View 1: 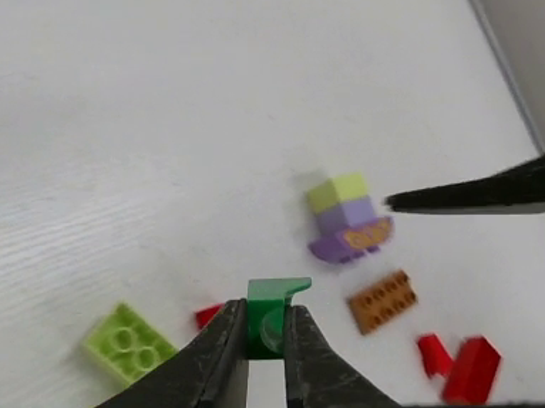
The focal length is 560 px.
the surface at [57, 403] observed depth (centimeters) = 28.4
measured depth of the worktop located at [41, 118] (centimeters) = 32.9
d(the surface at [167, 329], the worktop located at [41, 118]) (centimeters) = 14.2
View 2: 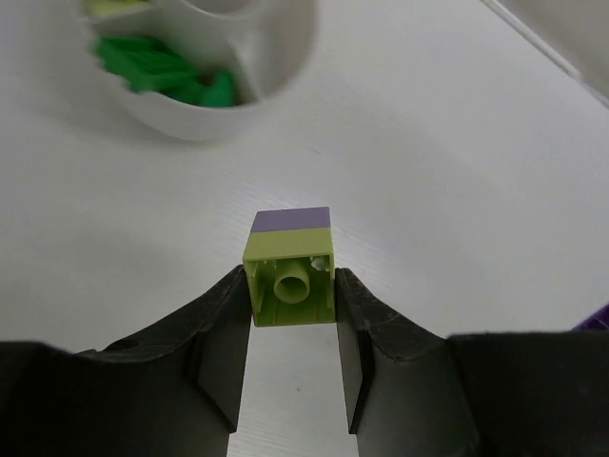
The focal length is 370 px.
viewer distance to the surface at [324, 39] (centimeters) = 35.8
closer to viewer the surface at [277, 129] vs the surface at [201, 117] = surface at [201, 117]
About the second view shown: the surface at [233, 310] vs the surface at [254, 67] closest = surface at [233, 310]
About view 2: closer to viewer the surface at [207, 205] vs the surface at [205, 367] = surface at [205, 367]
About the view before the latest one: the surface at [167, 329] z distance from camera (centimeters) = 33.1
